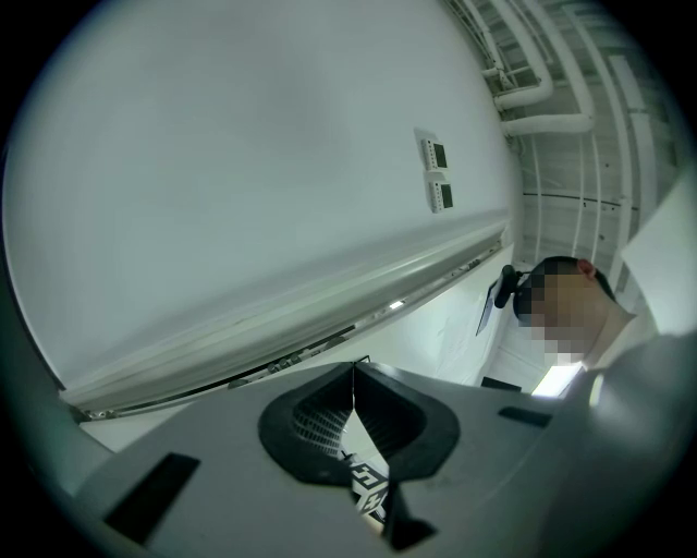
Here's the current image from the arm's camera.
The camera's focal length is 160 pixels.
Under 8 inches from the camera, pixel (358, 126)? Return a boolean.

False

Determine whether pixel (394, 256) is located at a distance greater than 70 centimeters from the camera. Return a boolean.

False

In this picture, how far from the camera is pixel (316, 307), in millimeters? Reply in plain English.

From where the picture was taken, pixel (316, 307) is about 294 millimeters away.

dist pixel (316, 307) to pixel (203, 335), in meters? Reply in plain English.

distance from pixel (316, 307) to pixel (203, 335) is roughly 0.211 meters

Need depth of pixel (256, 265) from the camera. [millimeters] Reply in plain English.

Seen from the camera, pixel (256, 265) lies at a depth of 246 millimeters.

